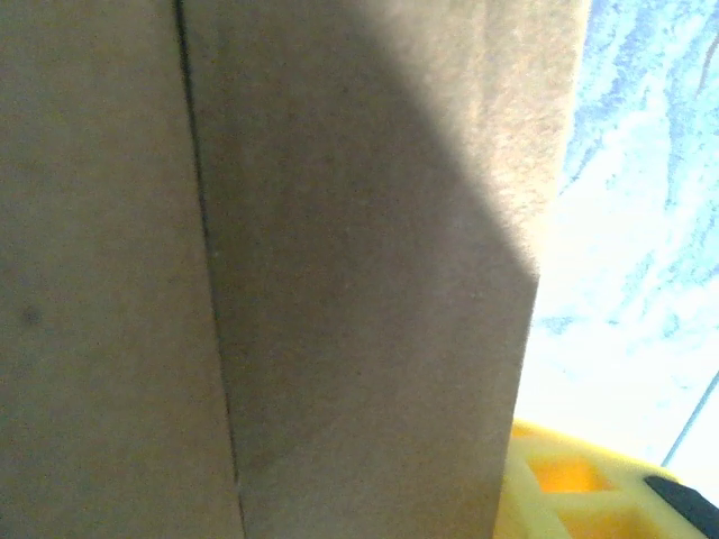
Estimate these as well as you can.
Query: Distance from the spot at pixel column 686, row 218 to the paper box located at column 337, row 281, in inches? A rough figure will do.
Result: 7
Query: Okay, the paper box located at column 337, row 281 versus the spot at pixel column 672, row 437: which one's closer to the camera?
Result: paper box located at column 337, row 281
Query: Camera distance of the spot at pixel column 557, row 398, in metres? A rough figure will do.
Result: 0.21
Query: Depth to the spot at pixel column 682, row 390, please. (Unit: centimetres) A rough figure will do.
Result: 20
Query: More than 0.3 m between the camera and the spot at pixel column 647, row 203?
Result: no
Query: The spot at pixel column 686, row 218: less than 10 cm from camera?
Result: no
